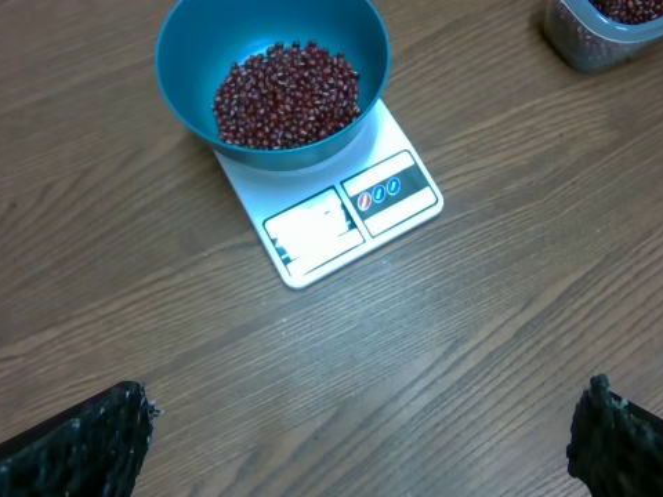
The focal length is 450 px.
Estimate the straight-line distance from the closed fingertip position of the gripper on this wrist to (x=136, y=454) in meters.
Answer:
0.05

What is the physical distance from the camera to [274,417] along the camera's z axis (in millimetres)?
346

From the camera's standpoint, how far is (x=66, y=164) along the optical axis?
1.375 feet

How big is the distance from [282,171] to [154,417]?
0.22m

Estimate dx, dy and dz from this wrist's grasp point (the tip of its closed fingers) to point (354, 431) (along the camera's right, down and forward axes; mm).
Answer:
(11, 106, 246)

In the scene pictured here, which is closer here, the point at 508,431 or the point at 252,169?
the point at 508,431

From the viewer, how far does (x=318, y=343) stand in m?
0.36

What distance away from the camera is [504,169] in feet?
1.32

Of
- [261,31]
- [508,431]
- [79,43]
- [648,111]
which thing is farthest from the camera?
[79,43]

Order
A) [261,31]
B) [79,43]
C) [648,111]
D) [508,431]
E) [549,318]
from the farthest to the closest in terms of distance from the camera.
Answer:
[79,43] → [648,111] → [261,31] → [549,318] → [508,431]

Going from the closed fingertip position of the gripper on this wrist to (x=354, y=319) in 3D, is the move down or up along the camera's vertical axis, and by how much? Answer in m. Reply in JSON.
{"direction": "down", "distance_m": 0.024}

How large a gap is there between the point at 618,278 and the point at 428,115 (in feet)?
0.74

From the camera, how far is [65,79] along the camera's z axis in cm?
44.8

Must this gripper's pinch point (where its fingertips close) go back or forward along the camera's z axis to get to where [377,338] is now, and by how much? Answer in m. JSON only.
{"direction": "forward", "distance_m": 0.266}

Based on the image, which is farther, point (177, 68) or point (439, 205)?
point (439, 205)

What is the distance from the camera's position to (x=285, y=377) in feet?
1.16

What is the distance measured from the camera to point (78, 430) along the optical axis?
7.8cm

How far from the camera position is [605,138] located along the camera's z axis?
0.41 meters

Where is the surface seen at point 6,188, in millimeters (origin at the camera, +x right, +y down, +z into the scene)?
(-283, -52, 414)

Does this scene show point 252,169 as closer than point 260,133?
No

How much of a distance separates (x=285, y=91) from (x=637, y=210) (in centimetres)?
33.0

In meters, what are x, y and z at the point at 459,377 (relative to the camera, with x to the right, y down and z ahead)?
(0.102, 0.103, 0.349)

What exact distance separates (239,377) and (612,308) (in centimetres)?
31.3

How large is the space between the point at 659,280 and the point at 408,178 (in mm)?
237

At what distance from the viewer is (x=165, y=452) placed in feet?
1.12

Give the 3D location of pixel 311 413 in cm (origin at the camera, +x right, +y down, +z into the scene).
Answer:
(-1.5, 12.7, 34.6)

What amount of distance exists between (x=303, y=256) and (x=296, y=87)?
13.6 cm
